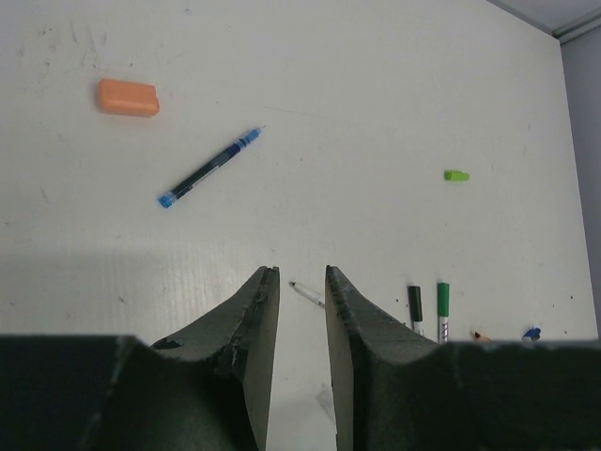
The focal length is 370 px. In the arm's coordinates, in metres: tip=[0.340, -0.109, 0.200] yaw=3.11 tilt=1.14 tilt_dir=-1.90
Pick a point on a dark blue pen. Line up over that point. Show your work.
Dark blue pen: pixel (210, 168)
Going straight down, the gripper lands at: (184, 284)
Offset right in the picture ~ 0.014 m
Offset up in the picture ~ 0.097 m
Picture right, in the arm's axes = (cos(yaw), sin(yaw)) = (cos(3.11), sin(3.11)) = (-1.000, 0.032)
Picture up, in the arm's axes = (-sin(yaw), cos(yaw)) = (-0.032, -1.000)
Move = offset right * picture right + offset up * picture up = 0.014 * (-1.000, 0.032) + 0.097 * (-0.032, -1.000) = (-0.017, -0.097) m
Target = tip + move = (0.340, -0.109) + (-0.017, -0.097) = (0.323, -0.206) m
Distance to move = sqrt((-0.017)**2 + (-0.097)**2) = 0.098 m
Lined up to begin with (within 0.02 m)? 0.098 >= 0.02, so no
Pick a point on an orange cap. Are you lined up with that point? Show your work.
Orange cap: pixel (128, 97)
Going straight down, the gripper lands at: (184, 284)
Offset right in the picture ~ -0.056 m
Offset up in the picture ~ 0.138 m
Picture right, in the arm's axes = (cos(yaw), sin(yaw)) = (cos(3.11), sin(3.11)) = (-1.000, 0.032)
Picture up, in the arm's axes = (-sin(yaw), cos(yaw)) = (-0.032, -1.000)
Move = offset right * picture right + offset up * picture up = -0.056 * (-1.000, 0.032) + 0.138 * (-0.032, -1.000) = (0.052, -0.140) m
Target = tip + move = (0.340, -0.109) + (0.052, -0.140) = (0.392, -0.249) m
Distance to move = sqrt(0.052**2 + (-0.140)**2) = 0.149 m
Lined up (within 0.02 m)? 0.149 >= 0.02, so no
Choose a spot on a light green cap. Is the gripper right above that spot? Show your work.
Light green cap: pixel (456, 175)
Going straight down, the gripper lands at: (184, 284)
Offset right in the picture ~ 0.347 m
Offset up in the picture ~ 0.152 m
Picture right, in the arm's axes = (cos(yaw), sin(yaw)) = (cos(3.11), sin(3.11)) = (-1.000, 0.032)
Picture up, in the arm's axes = (-sin(yaw), cos(yaw)) = (-0.032, -1.000)
Move = offset right * picture right + offset up * picture up = 0.347 * (-1.000, 0.032) + 0.152 * (-0.032, -1.000) = (-0.352, -0.141) m
Target = tip + move = (0.340, -0.109) + (-0.352, -0.141) = (-0.012, -0.250) m
Distance to move = sqrt((-0.352)**2 + (-0.141)**2) = 0.379 m
Lined up (within 0.02 m)? 0.379 >= 0.02, so no
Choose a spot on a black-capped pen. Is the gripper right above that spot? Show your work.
Black-capped pen: pixel (413, 305)
Going straight down, the gripper lands at: (184, 284)
Offset right in the picture ~ 0.264 m
Offset up in the picture ~ -0.019 m
Picture right, in the arm's axes = (cos(yaw), sin(yaw)) = (cos(3.11), sin(3.11)) = (-1.000, 0.032)
Picture up, in the arm's axes = (-sin(yaw), cos(yaw)) = (-0.032, -1.000)
Move = offset right * picture right + offset up * picture up = 0.264 * (-1.000, 0.032) + (-0.019) * (-0.032, -1.000) = (-0.263, 0.027) m
Target = tip + move = (0.340, -0.109) + (-0.263, 0.027) = (0.077, -0.082) m
Distance to move = sqrt((-0.263)**2 + 0.027**2) = 0.264 m
Lined up (within 0.02 m)? 0.264 >= 0.02, so no
